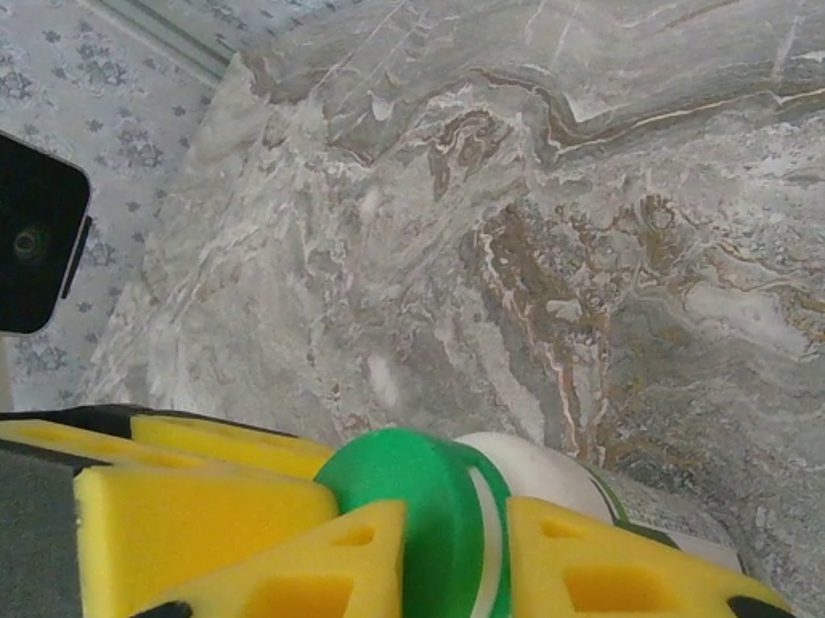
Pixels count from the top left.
Alignment to the green cap seen at (411, 496), two components please: lateral and vertical. Answer in a sentence.
=> 0.7cm left and 0.3cm up should do it.
